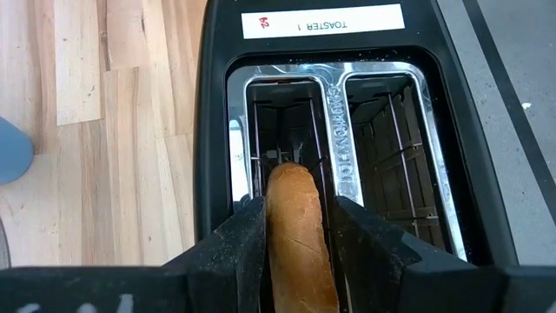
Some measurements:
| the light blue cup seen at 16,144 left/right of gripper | Left |
